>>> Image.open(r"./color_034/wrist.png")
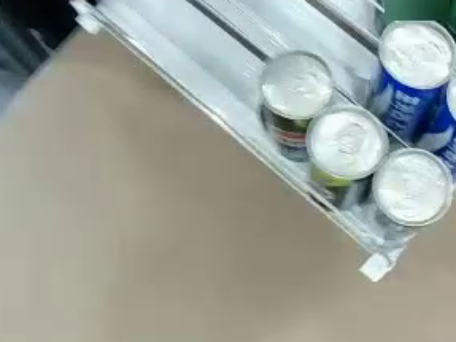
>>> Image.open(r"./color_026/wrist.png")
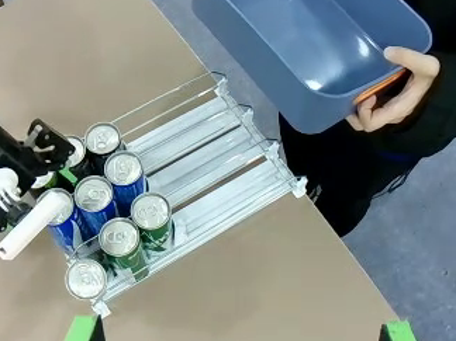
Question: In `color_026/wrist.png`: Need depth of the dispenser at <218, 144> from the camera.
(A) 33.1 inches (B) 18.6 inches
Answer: (A) 33.1 inches

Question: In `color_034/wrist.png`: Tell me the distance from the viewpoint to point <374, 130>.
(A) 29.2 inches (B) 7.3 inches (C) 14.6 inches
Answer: (C) 14.6 inches

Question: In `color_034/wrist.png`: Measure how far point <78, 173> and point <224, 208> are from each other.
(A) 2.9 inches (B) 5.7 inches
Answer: (B) 5.7 inches

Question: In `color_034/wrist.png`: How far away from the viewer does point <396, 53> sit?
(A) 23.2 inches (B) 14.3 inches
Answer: (B) 14.3 inches

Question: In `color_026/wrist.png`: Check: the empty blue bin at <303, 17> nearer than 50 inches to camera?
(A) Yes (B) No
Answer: (A) Yes

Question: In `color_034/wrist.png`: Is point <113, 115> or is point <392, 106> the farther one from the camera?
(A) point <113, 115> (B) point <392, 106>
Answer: (A) point <113, 115>

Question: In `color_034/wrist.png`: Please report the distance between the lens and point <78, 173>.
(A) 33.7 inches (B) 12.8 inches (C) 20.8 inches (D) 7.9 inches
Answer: (C) 20.8 inches

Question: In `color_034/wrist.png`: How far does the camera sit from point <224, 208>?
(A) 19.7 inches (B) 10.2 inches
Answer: (A) 19.7 inches

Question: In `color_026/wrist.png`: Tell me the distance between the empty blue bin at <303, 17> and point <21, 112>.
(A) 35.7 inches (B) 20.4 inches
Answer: (B) 20.4 inches

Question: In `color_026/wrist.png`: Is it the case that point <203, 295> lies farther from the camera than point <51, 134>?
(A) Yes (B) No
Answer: (A) Yes

